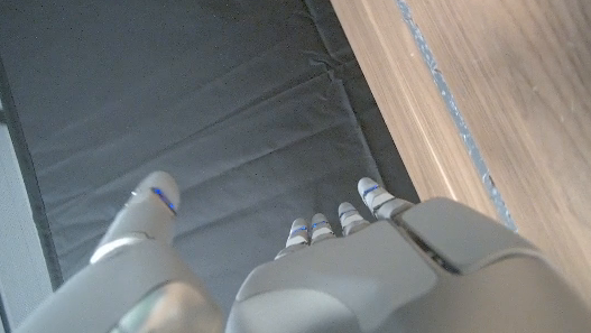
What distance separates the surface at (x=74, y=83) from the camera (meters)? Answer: 0.664 metres.
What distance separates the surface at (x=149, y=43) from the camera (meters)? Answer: 0.633 metres.
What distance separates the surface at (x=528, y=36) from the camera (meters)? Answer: 0.133 metres.
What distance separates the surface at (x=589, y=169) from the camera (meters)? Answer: 0.125 metres.
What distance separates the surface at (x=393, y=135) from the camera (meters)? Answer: 0.475 metres.
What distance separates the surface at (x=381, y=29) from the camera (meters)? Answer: 0.330 metres.
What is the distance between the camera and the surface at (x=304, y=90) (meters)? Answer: 0.549 metres.
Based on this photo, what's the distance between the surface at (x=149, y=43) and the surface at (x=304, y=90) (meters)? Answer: 0.388 metres.
